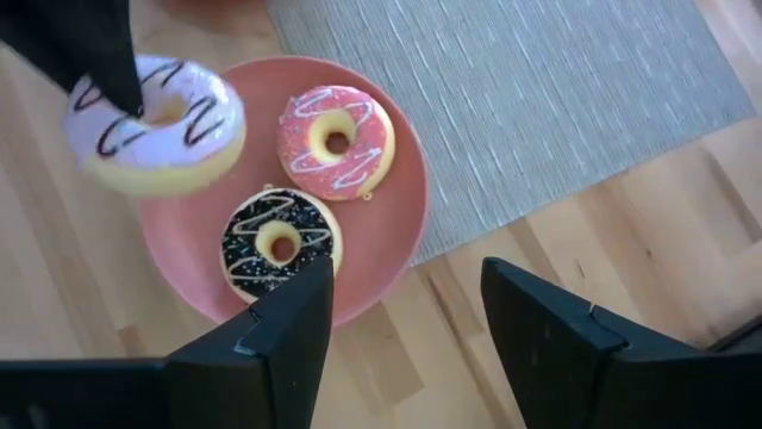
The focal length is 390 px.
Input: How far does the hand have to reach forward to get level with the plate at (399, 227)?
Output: 16.8cm
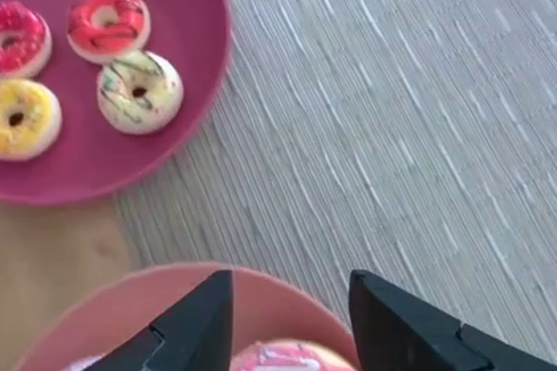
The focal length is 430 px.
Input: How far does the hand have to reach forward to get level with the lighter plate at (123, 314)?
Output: 9.0cm
